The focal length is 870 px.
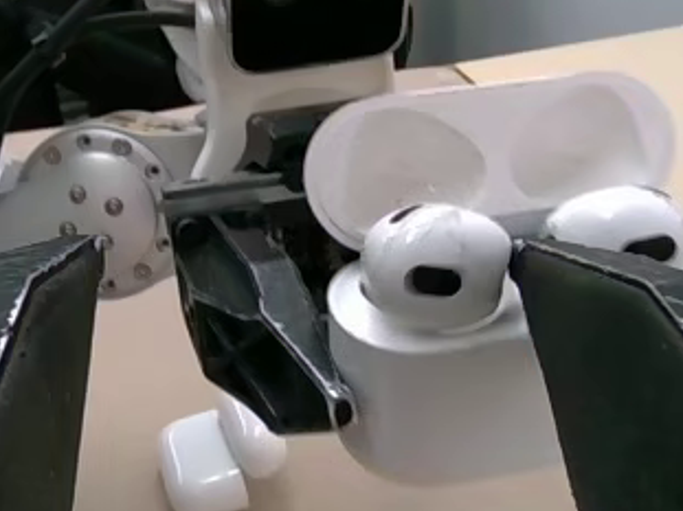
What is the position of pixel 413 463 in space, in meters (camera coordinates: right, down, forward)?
(0.011, 0.031, 0.134)

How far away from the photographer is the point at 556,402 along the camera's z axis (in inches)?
3.94

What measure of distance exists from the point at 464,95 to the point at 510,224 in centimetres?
2.1

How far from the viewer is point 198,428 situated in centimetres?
37.8

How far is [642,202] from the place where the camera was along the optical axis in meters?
0.125

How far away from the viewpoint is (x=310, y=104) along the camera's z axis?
0.663 ft

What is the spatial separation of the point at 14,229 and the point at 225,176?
12.8cm

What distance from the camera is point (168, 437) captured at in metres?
0.376

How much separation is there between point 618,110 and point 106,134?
194mm

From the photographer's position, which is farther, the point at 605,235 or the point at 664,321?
the point at 605,235

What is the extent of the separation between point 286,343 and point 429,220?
3.2 cm

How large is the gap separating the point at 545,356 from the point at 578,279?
1.3 centimetres

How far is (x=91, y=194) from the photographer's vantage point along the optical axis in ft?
0.937

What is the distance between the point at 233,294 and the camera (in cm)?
15.7

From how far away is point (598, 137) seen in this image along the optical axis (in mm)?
135

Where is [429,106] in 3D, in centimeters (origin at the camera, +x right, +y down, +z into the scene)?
(1.3, -2.3, 13.5)

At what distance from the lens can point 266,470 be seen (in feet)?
1.172

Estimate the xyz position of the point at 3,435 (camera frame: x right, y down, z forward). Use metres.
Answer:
(-0.025, 0.013, 0.062)

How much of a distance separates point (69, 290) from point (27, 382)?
1.6cm
